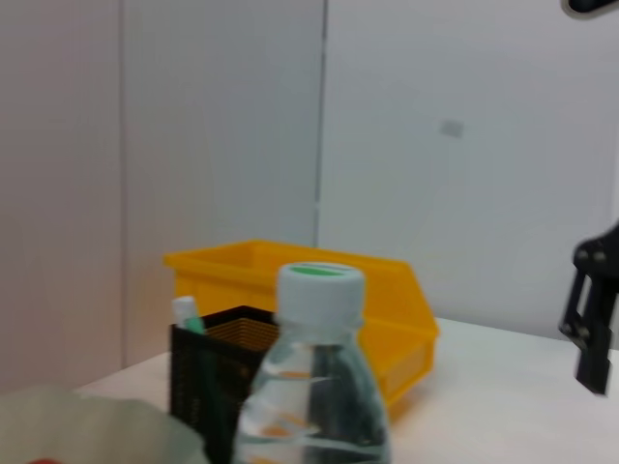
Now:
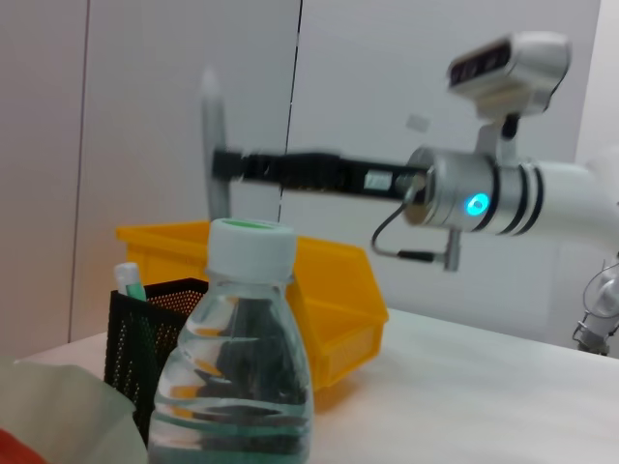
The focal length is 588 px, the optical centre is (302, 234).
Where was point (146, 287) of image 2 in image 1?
[203, 319]
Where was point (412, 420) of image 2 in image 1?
[471, 435]
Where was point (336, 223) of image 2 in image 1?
[375, 232]
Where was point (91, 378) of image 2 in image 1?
[157, 413]
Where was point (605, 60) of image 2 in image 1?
out of view
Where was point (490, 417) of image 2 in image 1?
[551, 428]
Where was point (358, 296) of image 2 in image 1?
[406, 310]
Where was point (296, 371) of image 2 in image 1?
[371, 414]
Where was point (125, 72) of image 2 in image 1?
[164, 101]
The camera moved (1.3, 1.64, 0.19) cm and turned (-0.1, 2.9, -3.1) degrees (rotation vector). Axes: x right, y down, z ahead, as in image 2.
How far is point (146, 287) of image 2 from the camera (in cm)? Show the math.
Same point in image 1: (203, 319)
Lens distortion: small
With the camera's turn undone = (203, 319) rotated by (0.1, -2.9, 3.1) degrees = (168, 312)
Shift in y = 312 - 287 = 25 px
Pixels from centre = 312 - 234 = 78 px
Depth = (focal length · move down - pixels from centre · move ahead) / shift = (588 · 1.64 - 78 · 0.19) / 25 = (964.32 - 14.82) / 25 = 949.5 / 25 = 38.0 cm
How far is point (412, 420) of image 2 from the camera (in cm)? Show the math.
Same point in image 1: (471, 435)
Lens distortion: small
With the camera's turn undone = (471, 435) rotated by (0.1, -2.9, 3.1) degrees = (428, 439)
Shift in y = 439 - 420 = 19 px
Pixels from centre = 439 - 234 = 205 px
Depth = (focal length · move down - pixels from centre · move ahead) / shift = (588 · 1.64 - 205 · 0.19) / 19 = (964.32 - 38.95) / 19 = 925.37 / 19 = 48.7 cm
